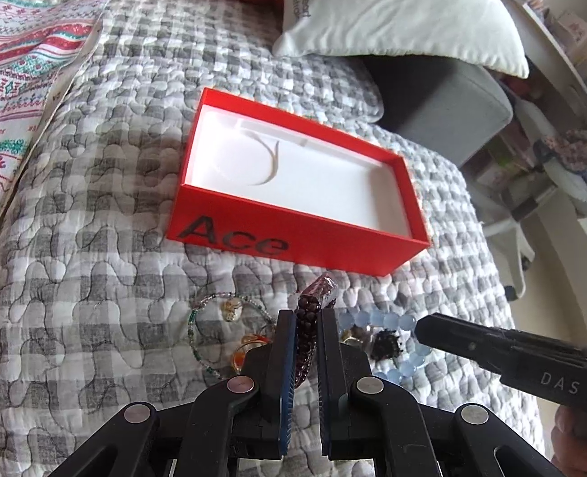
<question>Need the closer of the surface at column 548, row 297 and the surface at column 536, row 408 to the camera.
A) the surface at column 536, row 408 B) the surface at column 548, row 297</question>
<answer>A) the surface at column 536, row 408</answer>
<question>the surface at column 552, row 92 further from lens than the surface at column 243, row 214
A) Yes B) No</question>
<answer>A) Yes</answer>
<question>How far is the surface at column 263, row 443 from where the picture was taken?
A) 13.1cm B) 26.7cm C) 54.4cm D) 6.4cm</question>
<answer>D) 6.4cm</answer>
